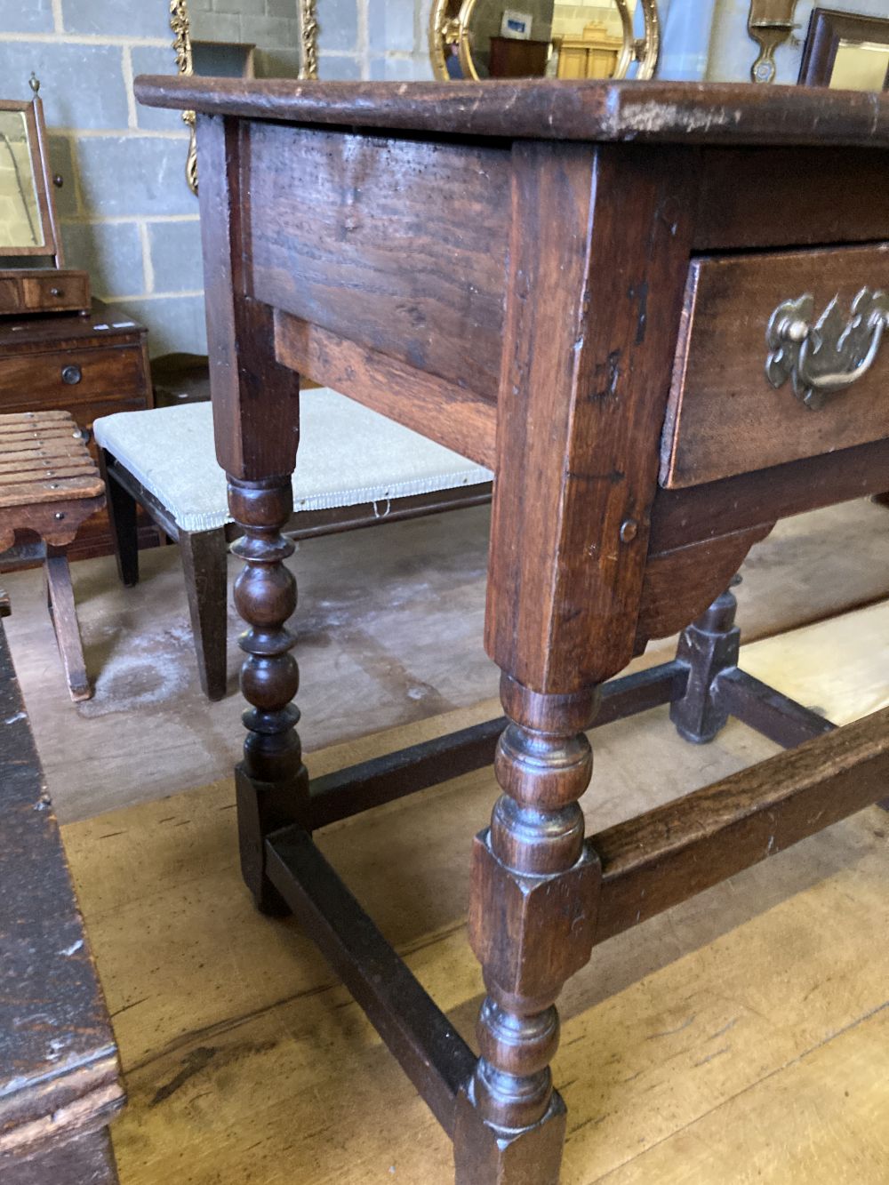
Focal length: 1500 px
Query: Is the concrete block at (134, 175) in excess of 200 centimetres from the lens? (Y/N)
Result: Y
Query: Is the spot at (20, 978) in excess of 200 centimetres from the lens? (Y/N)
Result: N
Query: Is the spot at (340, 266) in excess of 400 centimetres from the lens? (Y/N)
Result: N
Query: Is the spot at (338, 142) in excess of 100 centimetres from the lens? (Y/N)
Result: Y
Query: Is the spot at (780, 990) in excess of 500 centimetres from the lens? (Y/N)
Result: N
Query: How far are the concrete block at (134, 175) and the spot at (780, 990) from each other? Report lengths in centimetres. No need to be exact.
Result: 267 centimetres
